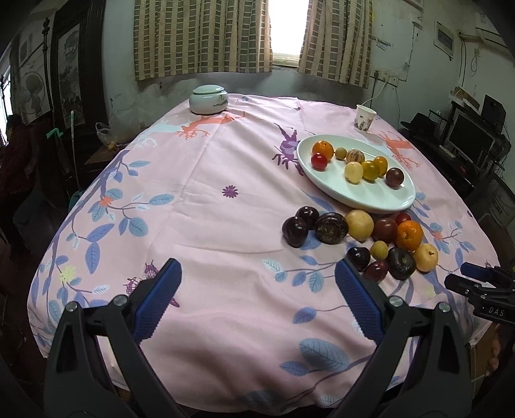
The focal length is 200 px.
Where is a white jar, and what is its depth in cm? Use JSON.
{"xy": [208, 99], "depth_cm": 55.6}
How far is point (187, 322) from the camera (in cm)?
14.9
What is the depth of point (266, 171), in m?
0.348
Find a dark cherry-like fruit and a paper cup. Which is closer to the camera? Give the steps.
Dark cherry-like fruit: pixel (294, 227), depth ~ 23.1 cm
Paper cup: pixel (365, 115), depth ~ 51.3 cm
Compare the depths: 23.1 < 51.3
Closer: dark cherry-like fruit
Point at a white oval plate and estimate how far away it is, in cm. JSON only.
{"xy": [374, 198], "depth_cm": 30.9}
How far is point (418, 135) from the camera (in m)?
0.963
